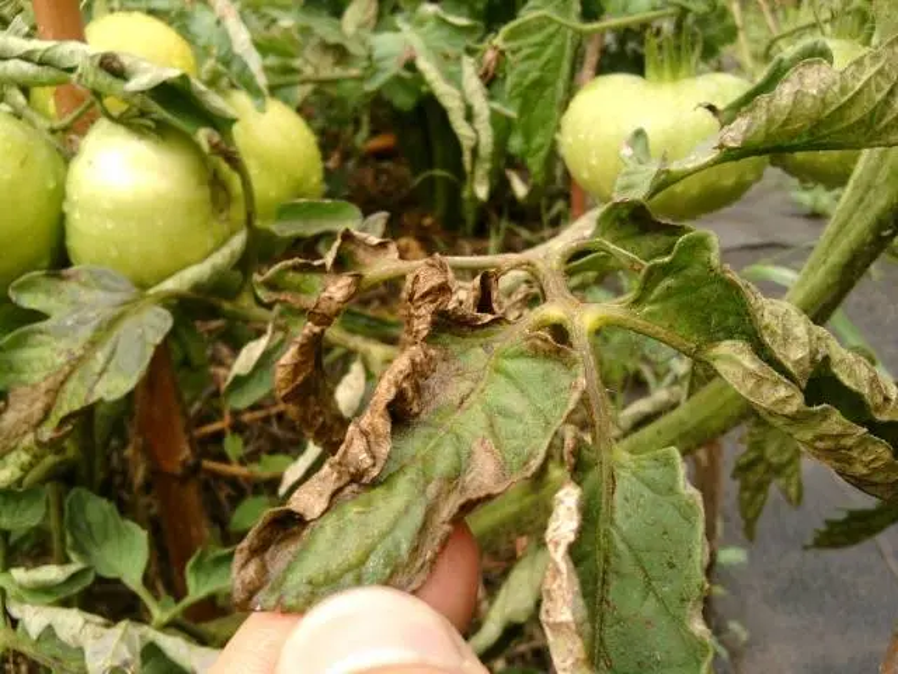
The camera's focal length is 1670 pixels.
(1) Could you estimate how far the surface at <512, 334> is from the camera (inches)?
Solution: Depth: 16.0 in.
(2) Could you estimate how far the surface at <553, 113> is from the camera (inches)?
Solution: Depth: 22.8 in.
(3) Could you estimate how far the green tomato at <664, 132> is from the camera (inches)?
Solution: Depth: 20.5 in.
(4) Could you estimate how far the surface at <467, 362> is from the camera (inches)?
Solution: Depth: 15.9 in.
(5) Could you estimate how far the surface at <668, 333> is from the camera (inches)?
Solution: Depth: 16.0 in.
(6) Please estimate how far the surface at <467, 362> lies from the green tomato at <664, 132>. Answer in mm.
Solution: Estimated: 148 mm.
